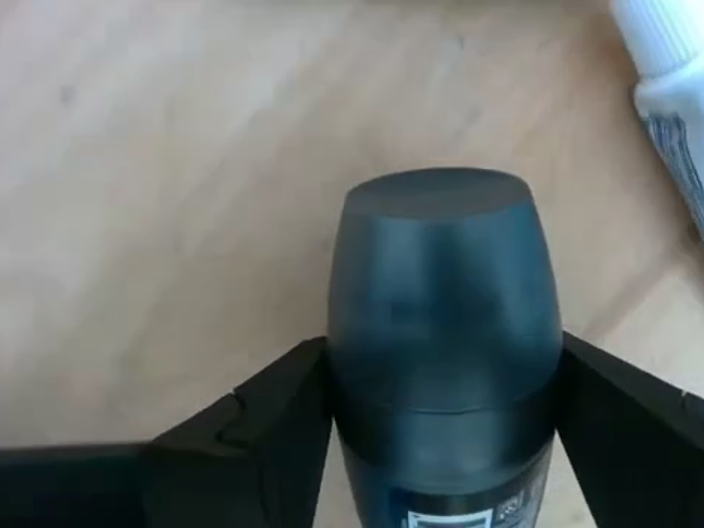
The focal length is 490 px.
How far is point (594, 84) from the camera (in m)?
0.105
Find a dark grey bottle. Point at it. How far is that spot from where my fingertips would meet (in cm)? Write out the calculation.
Where the fingertips would meet: at (440, 349), depth ≈ 11.0 cm
Dark grey bottle: at (443, 302), depth ≈ 7.6 cm
Ahead = object depth - fingertip depth = 7.6 - 11.0 = -3.4 cm
Right of the fingertips ≈ -0.3 cm
Down from the fingertips ≈ -1.3 cm
Distance = sqrt(ahead^2 + right^2 + down^2) = sqrt((-3.4)^2 + (-0.3)^2 + (-1.3)^2) = 3.7 cm
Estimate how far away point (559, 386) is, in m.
0.096
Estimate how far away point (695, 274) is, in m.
0.116
